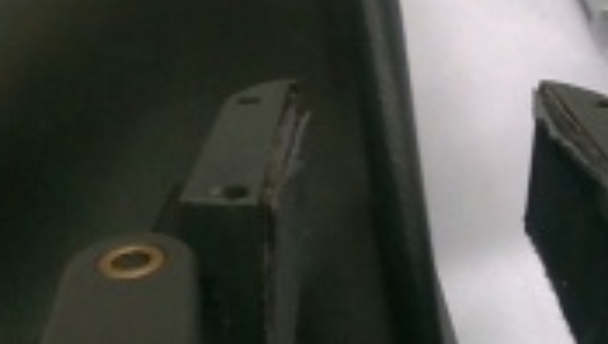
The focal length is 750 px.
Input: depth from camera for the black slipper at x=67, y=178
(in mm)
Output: Close to 148 millimeters.
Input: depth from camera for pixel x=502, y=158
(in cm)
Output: I'd say 16.1 centimeters.
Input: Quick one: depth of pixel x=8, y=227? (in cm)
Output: 14.2 centimeters or so.
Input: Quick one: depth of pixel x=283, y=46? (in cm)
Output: About 16.4 centimeters.
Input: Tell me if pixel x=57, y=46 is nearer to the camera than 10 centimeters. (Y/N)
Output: N
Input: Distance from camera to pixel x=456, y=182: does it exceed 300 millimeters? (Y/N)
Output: N
